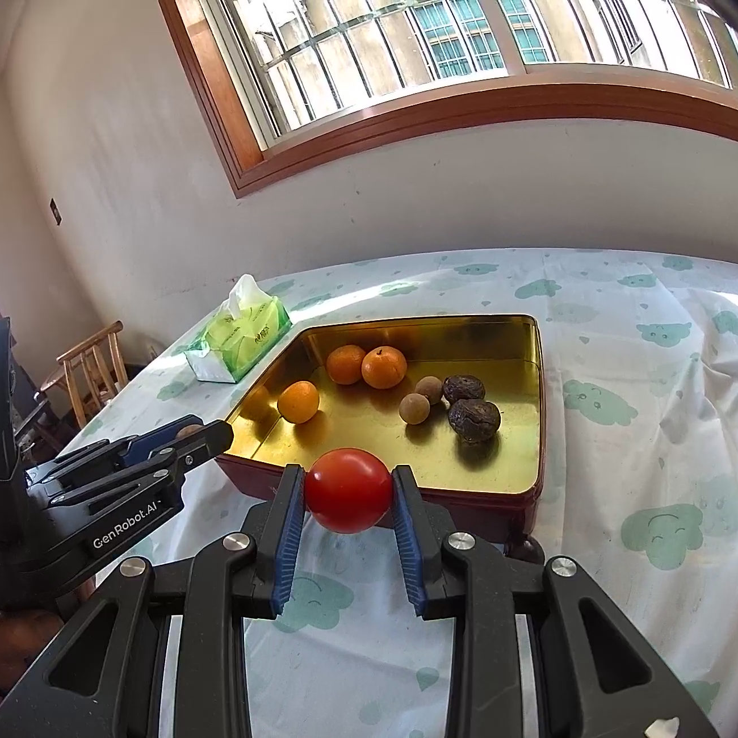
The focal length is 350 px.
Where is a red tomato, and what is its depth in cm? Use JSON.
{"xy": [347, 485], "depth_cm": 10.8}
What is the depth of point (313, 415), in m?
0.327
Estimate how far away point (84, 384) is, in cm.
119.7
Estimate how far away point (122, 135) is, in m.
0.863
